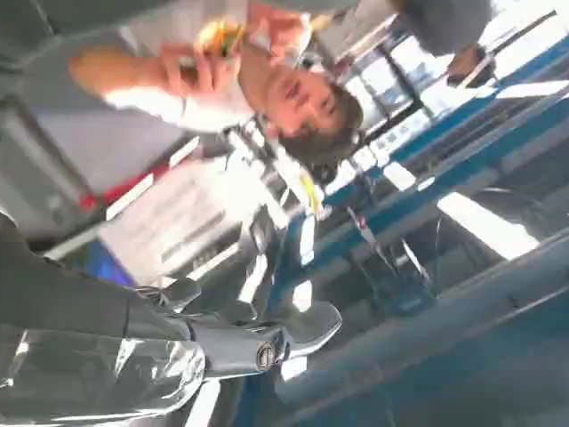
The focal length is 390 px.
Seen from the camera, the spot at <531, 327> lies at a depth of 2.11 m.
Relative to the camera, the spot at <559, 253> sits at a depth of 2.20 m.
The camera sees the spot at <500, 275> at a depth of 2.27 m.
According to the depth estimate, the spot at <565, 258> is 2.20 m from the camera.
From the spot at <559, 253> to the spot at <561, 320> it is 0.36 m.
